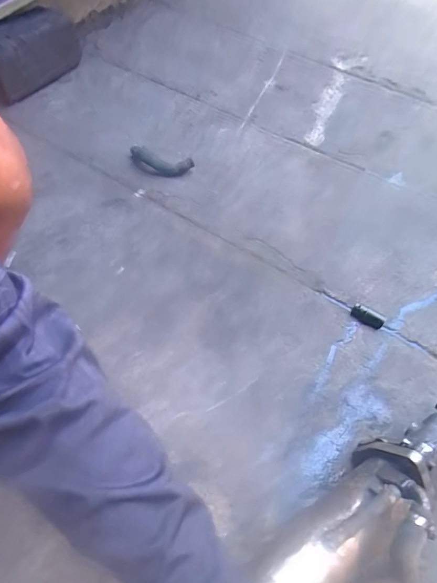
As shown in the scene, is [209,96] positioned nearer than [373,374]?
No

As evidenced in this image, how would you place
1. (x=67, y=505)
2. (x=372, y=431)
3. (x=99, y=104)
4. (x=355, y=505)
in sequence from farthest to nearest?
(x=99, y=104), (x=372, y=431), (x=355, y=505), (x=67, y=505)

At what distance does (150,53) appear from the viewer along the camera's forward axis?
1082 mm

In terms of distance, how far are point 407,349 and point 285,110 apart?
68.2 centimetres

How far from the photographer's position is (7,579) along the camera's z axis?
45.2cm

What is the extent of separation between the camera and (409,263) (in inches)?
29.50

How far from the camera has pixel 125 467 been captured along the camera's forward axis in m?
0.237

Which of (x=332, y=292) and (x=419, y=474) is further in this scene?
(x=332, y=292)

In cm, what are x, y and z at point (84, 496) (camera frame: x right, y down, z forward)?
(-8.2, 12.5, 22.9)

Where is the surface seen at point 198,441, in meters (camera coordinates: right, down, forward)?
(-0.030, 0.220, 0.550)

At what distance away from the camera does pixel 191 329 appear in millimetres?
649

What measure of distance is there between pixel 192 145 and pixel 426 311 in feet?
2.048

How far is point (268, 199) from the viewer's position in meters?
0.837

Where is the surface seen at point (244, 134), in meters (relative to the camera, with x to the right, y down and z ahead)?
(0.064, -0.390, 0.941)

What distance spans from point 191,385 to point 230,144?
607 millimetres

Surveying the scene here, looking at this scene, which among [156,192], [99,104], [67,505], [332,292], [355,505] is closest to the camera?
[67,505]

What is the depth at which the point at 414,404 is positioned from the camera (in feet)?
1.952

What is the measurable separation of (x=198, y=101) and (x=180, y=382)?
744mm

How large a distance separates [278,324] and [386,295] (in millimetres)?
223

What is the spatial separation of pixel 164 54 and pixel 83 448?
110.2 cm

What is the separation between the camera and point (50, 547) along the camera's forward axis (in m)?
0.477

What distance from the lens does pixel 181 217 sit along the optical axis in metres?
0.782

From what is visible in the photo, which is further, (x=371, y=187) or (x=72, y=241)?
(x=371, y=187)
